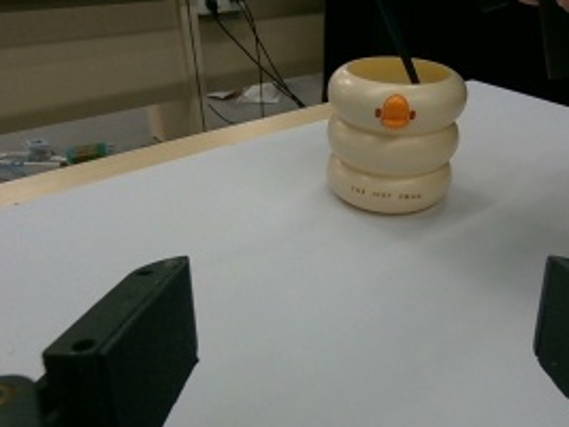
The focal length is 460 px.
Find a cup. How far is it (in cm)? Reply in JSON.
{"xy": [391, 124], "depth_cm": 31.4}
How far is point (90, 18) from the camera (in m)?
1.328
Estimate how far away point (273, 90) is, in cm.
184.1
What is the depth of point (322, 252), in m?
0.327
